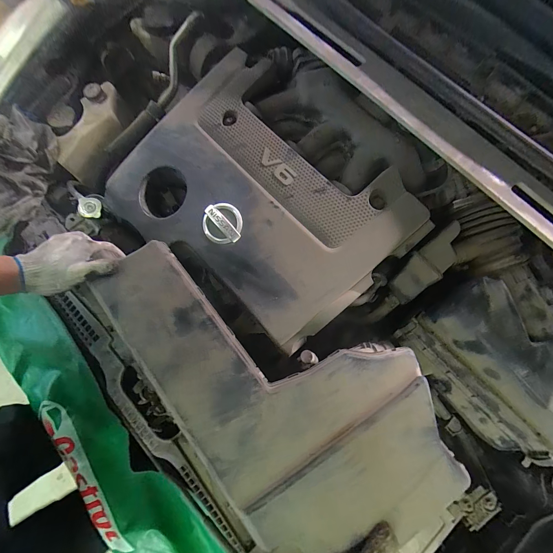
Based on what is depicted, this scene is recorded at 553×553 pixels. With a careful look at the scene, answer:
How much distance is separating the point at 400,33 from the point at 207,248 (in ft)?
1.75

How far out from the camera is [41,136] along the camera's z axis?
0.61 meters

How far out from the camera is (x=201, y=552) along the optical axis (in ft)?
1.73

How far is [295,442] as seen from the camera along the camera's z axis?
1.236ft

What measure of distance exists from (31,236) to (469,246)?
0.84 metres

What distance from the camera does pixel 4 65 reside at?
0.58 metres

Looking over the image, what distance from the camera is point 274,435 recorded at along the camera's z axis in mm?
378

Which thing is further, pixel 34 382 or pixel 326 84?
pixel 34 382

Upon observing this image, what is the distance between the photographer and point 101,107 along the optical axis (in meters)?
0.61

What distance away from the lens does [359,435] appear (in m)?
0.36

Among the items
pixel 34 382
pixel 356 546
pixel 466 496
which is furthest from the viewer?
pixel 34 382

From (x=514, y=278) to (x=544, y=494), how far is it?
0.35 meters

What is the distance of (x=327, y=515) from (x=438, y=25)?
75.6cm

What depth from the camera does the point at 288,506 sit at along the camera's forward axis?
1.177 feet

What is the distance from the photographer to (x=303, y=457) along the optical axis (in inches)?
14.67

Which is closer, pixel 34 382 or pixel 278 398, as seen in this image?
pixel 278 398

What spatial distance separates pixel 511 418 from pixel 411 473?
0.21 metres

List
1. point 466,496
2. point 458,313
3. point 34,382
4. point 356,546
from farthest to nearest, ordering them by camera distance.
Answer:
1. point 34,382
2. point 466,496
3. point 458,313
4. point 356,546

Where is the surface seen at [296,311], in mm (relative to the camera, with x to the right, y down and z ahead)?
(32, 56, 453)

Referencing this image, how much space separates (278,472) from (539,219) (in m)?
0.50

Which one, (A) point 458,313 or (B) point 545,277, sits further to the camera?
(B) point 545,277

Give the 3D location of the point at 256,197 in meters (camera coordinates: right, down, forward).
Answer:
(-0.034, -0.134, 0.476)

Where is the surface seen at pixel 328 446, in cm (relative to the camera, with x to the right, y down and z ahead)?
(6.9, 22.4, 37.2)
